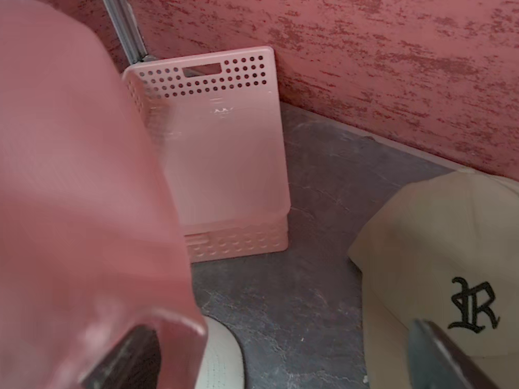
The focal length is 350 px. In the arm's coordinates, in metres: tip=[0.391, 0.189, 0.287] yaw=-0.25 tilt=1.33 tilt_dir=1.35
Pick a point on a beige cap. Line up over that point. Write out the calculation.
Beige cap: pixel (464, 271)
Spot straight below the gripper: below the image
Gap right in the image ≈ 0.138 m
Gap up in the image ≈ 0.123 m
Image right, in the arm's axes = (cos(yaw), sin(yaw)) = (cos(-0.25), sin(-0.25)) = (0.969, -0.247)
Image up, in the arm's axes = (-sin(yaw), cos(yaw)) = (0.247, 0.969)
Move = gap right · image right + gap up · image up = 0.138 · (0.969, -0.247) + 0.123 · (0.247, 0.969) = (0.164, 0.085) m
New position = tip + move = (0.391, 0.189) + (0.164, 0.085) = (0.555, 0.274) m
Length of the move = √(0.164² + 0.085²) = 0.185 m
Already lined up (within 0.02 m)? 0.185 ≥ 0.02, so no
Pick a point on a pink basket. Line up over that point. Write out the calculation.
Pink basket: pixel (240, 243)
Spot straight below the gripper: below the image
Gap right in the image ≈ -0.071 m
Gap up in the image ≈ 0.192 m
Image right, in the arm's axes = (cos(yaw), sin(yaw)) = (cos(-0.25), sin(-0.25)) = (0.969, -0.247)
Image up, in the arm's axes = (-sin(yaw), cos(yaw)) = (0.247, 0.969)
Move = gap right · image right + gap up · image up = -0.071 · (0.969, -0.247) + 0.192 · (0.247, 0.969) = (-0.021, 0.204) m
New position = tip + move = (0.391, 0.189) + (-0.021, 0.204) = (0.370, 0.393) m
Length of the move = √((-0.021)² + 0.204²) = 0.205 m
Already lined up (within 0.02 m)? 0.205 ≥ 0.02, so no
